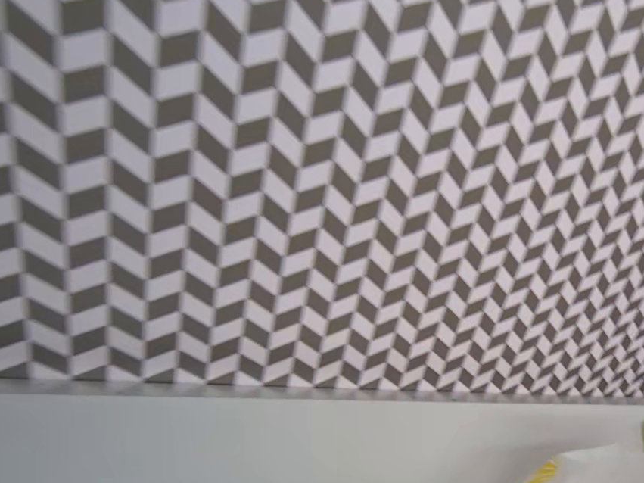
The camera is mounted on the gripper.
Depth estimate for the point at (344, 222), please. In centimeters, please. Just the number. 50.9
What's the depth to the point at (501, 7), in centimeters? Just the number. 44.9
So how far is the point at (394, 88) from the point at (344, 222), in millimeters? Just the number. 118
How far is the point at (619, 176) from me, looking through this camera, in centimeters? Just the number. 53.3
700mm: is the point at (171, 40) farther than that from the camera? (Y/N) N
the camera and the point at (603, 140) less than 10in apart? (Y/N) N
